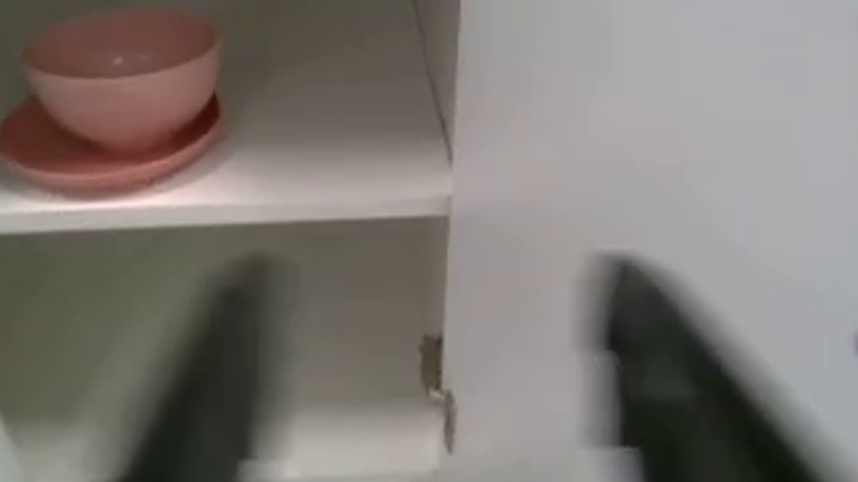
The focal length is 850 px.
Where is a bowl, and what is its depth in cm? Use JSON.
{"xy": [135, 46], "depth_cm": 66.9}
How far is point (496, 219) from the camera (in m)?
0.513
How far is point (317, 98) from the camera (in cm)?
66.9
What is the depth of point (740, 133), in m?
0.268
